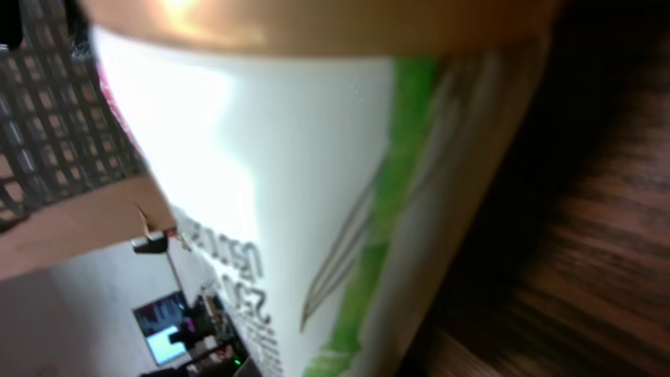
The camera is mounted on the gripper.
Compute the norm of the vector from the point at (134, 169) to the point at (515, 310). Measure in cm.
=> ~56 centimetres
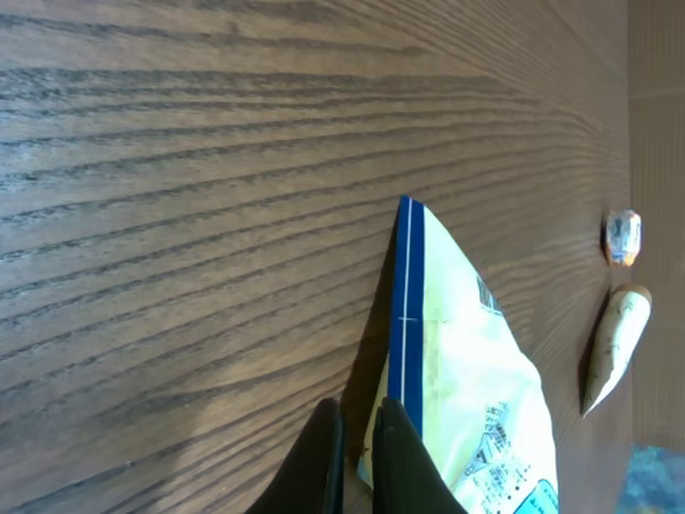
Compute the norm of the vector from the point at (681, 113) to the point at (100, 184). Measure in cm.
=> ~87 centimetres
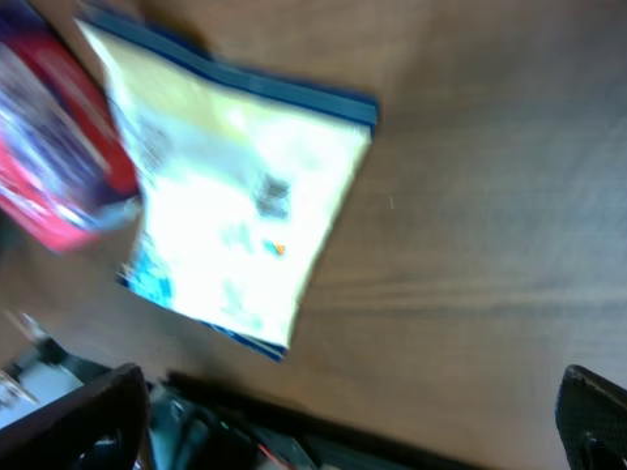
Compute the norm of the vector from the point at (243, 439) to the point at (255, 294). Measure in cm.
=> ~27 centimetres
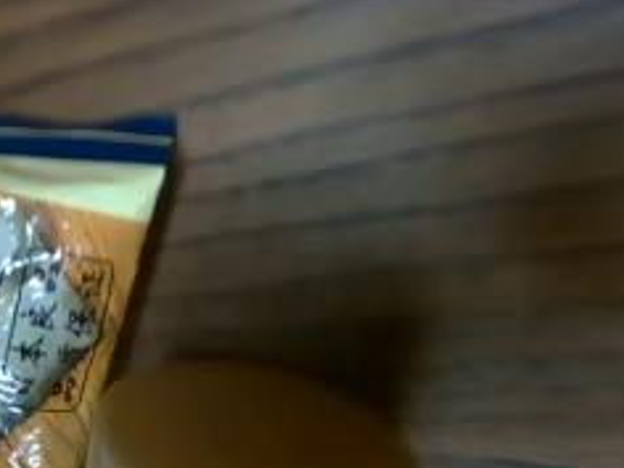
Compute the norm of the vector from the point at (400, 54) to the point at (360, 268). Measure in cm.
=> ~3 centimetres
